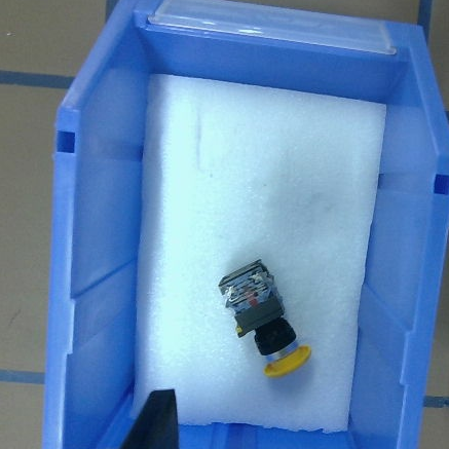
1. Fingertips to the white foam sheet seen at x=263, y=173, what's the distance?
21.3 cm.
